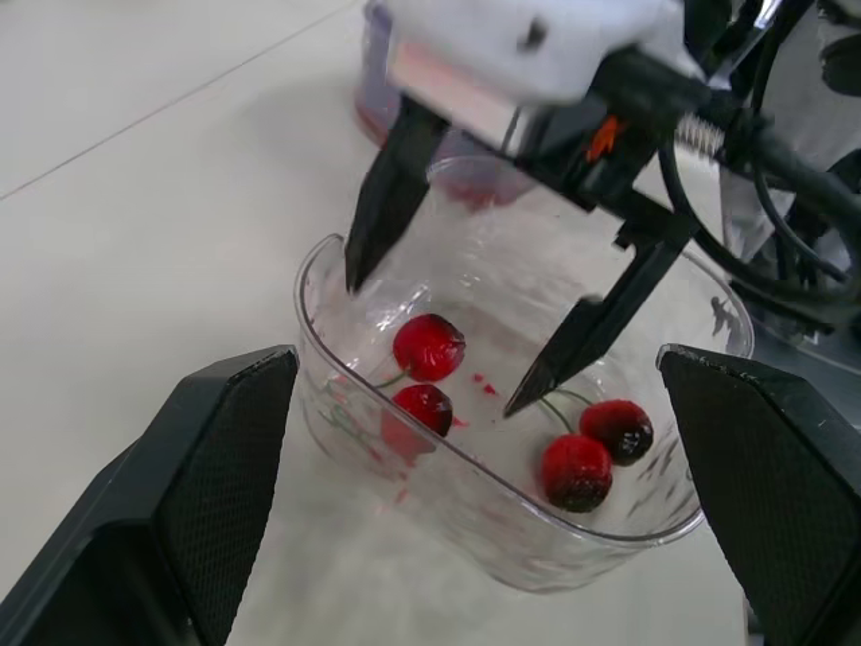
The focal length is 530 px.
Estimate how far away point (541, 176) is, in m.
0.161
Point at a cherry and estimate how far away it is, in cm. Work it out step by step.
Location: (428, 346)
Edges: (404, 324), (452, 371)
Size in the image = sqrt((452 - 404)^2 + (371 - 324)^2) = 67 px
Actual size: about 3.2 cm
Distance = focal length * actual size / size in the image = 530 * 3.2 / 67 = 25.3 cm
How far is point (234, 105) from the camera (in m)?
0.363
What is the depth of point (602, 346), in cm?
17.9
